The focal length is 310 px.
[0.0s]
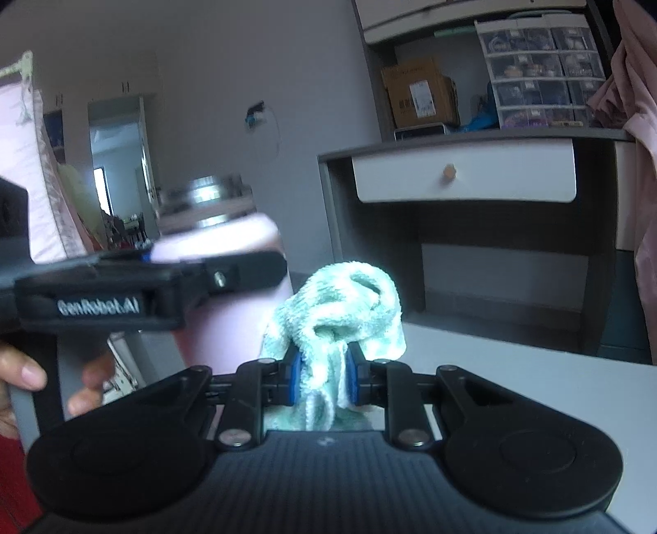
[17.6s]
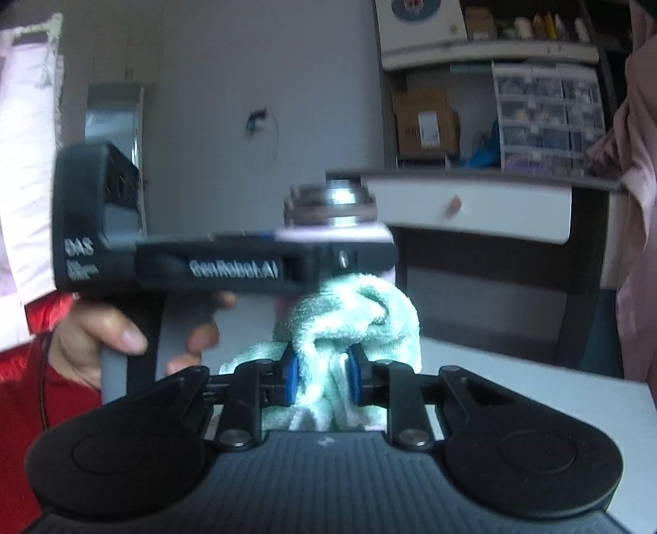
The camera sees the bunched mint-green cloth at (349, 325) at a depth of 11.5cm.
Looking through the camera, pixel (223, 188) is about 220.6cm away.
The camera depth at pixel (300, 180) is 175.7cm.
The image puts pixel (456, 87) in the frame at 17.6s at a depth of 103.3cm.
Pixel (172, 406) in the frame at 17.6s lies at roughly 6.3cm from the camera.
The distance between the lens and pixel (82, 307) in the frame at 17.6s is 13.7cm.
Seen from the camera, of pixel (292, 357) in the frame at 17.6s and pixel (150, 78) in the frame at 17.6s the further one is pixel (150, 78) in the frame at 17.6s.
